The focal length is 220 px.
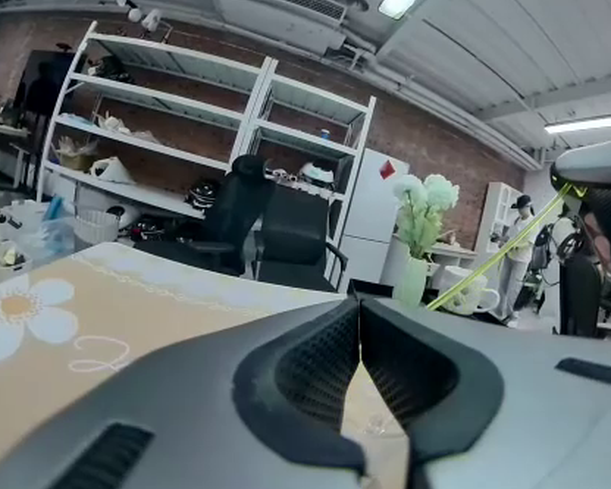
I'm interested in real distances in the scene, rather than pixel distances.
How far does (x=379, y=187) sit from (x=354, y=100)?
4.035ft

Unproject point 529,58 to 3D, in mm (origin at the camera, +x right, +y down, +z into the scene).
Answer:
(2113, -1725, 934)

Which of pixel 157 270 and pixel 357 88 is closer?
pixel 157 270

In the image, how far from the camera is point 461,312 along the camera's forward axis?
396 millimetres

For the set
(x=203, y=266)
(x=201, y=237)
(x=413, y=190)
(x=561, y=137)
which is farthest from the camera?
(x=561, y=137)

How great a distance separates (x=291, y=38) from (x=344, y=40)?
607 mm

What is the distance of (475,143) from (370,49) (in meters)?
2.269

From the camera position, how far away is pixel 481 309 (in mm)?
389

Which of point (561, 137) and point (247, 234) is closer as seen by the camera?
point (247, 234)

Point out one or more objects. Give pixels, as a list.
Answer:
- stick [507,248]

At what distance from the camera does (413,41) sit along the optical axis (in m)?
1.512

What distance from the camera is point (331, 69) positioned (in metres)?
2.089

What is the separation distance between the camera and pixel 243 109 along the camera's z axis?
2113mm

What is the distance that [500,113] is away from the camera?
191.8 centimetres

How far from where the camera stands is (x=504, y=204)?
2637 millimetres

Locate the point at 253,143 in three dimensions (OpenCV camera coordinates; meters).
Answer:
(-0.503, -0.891, 1.888)

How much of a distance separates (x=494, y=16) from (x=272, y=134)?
2308 millimetres

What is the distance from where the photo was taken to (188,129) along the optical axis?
6.849 feet
